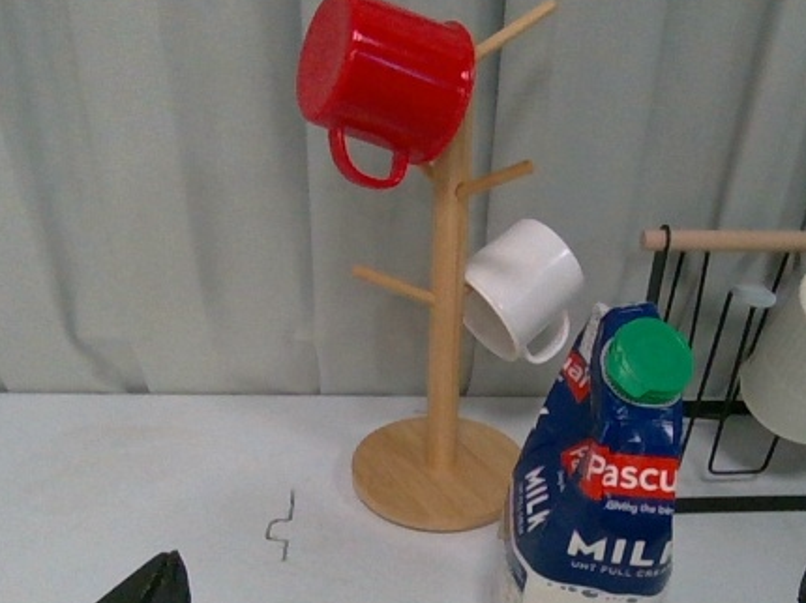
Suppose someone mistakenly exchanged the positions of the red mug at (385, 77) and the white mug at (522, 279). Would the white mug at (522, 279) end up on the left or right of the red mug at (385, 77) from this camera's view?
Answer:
left
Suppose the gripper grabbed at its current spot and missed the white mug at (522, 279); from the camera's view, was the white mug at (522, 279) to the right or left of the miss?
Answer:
right
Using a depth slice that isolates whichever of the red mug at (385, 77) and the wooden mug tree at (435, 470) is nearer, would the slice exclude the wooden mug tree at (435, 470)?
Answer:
yes
